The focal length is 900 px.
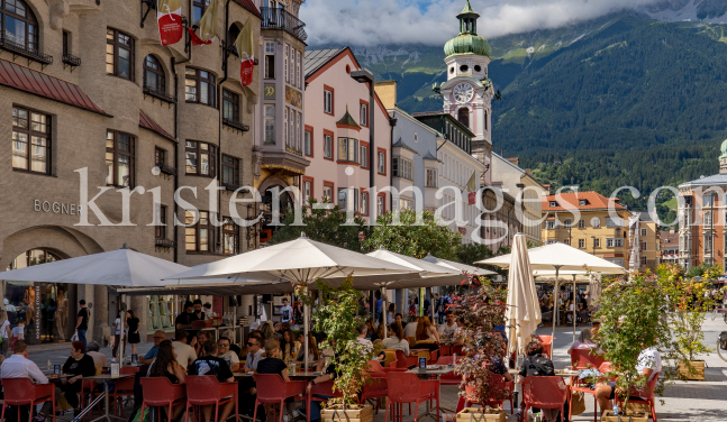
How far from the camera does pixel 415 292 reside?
2010 inches

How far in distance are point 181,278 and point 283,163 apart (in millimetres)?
28870

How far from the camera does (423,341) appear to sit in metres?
21.0

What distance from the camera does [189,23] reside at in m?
37.7

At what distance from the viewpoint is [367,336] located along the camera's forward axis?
20.6 metres

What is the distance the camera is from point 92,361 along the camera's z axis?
48.1 ft

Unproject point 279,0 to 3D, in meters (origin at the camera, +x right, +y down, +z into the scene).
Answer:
(-4.34, -10.90, 46.77)

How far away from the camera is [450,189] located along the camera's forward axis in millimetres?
78068

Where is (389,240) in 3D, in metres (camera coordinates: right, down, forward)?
(1.12, 1.27, 38.41)

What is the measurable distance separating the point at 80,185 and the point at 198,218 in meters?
8.31

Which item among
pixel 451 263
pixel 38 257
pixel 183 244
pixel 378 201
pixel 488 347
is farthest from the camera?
pixel 378 201

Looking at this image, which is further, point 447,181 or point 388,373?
point 447,181

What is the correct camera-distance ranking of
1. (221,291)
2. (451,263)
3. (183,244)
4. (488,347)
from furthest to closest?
(183,244)
(451,263)
(221,291)
(488,347)

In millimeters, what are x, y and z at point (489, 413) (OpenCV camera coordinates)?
(1683, 2710, 11943)

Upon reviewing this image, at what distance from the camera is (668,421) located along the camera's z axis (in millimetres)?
13830

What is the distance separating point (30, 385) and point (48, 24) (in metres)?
19.5

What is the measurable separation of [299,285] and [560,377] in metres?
4.70

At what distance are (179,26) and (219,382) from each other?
22279 millimetres

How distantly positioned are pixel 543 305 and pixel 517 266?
2806 cm

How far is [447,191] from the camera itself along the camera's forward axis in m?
77.0

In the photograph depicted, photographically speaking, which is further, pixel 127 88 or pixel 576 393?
pixel 127 88

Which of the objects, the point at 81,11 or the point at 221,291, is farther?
the point at 81,11

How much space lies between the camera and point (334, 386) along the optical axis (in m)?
13.0
